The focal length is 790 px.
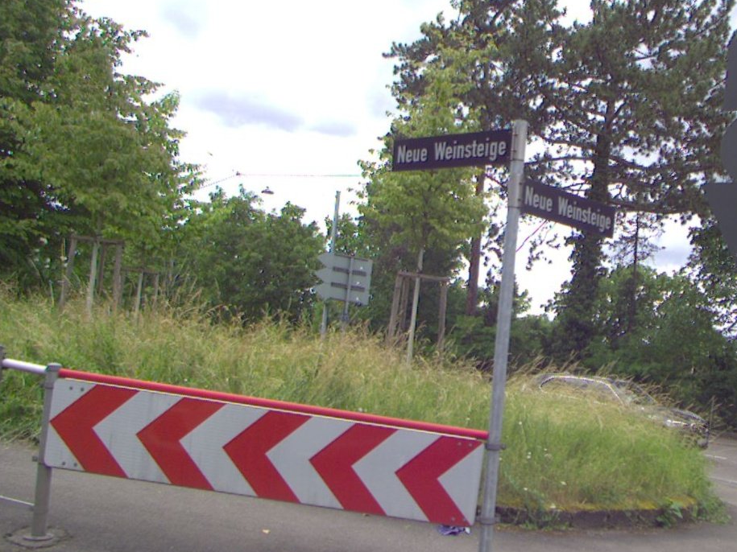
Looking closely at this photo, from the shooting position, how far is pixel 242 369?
796cm

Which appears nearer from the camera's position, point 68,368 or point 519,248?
point 68,368

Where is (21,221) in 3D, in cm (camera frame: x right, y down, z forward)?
(-755, -108, 1928)

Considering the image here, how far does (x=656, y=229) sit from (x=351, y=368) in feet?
99.3

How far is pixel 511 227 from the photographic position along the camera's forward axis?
30226 millimetres

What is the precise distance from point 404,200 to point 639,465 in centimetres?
463

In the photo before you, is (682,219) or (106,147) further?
(682,219)

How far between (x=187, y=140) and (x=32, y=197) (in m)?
4.77

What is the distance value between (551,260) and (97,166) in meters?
18.6

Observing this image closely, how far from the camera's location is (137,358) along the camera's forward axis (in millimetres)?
8814

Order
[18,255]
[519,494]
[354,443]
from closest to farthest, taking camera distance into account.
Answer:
[354,443]
[519,494]
[18,255]

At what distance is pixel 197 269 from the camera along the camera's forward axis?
61.2 metres

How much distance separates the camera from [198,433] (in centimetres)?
467

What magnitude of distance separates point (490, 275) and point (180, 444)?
2607 cm

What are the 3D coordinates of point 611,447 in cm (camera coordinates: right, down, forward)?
(253, 171, 791)

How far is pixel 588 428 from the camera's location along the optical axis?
316 inches

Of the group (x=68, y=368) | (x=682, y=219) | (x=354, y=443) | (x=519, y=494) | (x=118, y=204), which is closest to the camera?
(x=354, y=443)

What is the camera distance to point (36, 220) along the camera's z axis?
2226 cm

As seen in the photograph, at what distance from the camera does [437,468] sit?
4460 millimetres

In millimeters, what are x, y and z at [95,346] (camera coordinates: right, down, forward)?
(-2709, 713, 8549)

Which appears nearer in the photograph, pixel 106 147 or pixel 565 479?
pixel 565 479

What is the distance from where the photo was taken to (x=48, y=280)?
2070 centimetres

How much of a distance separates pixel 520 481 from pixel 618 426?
1.90 metres
